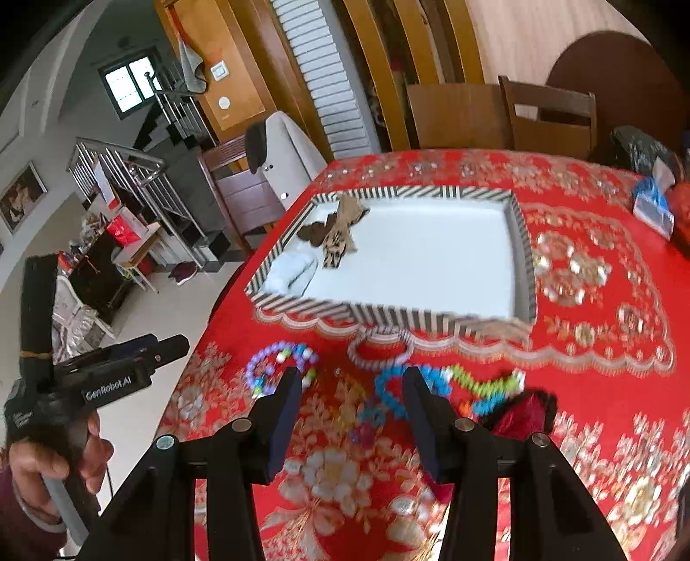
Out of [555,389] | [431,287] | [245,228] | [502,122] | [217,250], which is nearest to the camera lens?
[555,389]

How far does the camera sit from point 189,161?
2.381m

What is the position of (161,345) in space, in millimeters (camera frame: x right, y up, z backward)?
(-138, -29, -161)

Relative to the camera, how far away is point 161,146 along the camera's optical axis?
7.691 ft

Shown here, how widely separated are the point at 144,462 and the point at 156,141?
434.0cm

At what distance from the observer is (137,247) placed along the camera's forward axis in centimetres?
185.1

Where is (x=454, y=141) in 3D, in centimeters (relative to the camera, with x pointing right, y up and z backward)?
(40.3, 62.5, -81.0)

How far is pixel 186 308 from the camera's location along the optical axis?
178.9 cm

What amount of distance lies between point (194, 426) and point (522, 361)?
364 mm

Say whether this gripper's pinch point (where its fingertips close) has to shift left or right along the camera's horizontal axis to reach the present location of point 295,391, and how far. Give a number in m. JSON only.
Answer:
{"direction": "left", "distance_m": 0.023}

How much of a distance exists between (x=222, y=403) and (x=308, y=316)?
0.147 metres

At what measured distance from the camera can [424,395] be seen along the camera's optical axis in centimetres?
9.1

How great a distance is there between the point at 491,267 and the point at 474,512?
28.9cm

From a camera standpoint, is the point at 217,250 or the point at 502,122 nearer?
the point at 502,122

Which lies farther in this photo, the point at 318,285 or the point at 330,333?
the point at 318,285

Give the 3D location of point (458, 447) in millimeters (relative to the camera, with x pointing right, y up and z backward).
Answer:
(32, -41, -65)

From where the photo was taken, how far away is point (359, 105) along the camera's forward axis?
878 mm

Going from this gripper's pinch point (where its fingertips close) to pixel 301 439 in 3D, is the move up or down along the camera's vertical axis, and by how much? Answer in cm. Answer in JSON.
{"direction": "down", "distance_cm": 8.7}

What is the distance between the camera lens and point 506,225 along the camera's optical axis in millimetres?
311

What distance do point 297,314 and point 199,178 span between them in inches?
108.43

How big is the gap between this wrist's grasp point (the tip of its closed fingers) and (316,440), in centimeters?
12.7

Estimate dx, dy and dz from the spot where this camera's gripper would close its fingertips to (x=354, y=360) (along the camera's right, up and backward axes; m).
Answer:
(0.005, -0.018, -0.131)

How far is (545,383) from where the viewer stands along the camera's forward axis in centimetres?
18.3

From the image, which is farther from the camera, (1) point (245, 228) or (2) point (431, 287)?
(1) point (245, 228)

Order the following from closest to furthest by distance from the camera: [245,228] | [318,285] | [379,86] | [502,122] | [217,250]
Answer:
[318,285] → [502,122] → [379,86] → [245,228] → [217,250]

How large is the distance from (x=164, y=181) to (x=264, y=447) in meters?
2.289

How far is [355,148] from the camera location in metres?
1.033
